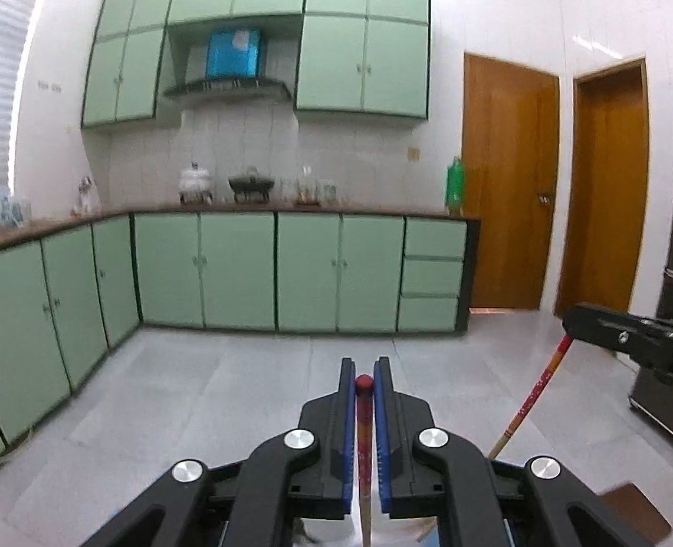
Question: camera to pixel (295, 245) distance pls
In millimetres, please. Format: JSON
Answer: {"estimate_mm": 2032}

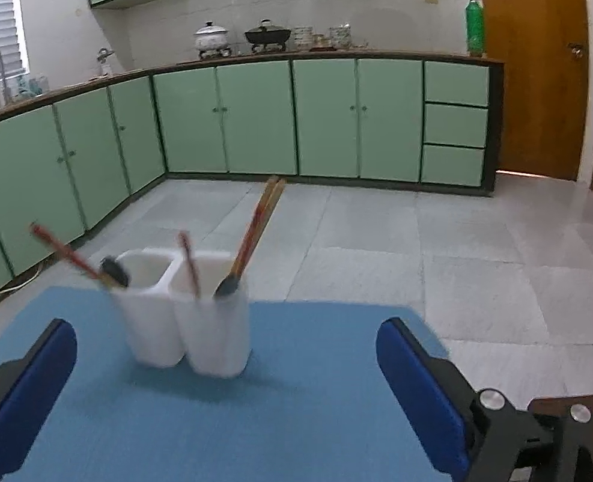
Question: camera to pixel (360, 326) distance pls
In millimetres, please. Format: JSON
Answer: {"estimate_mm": 460}

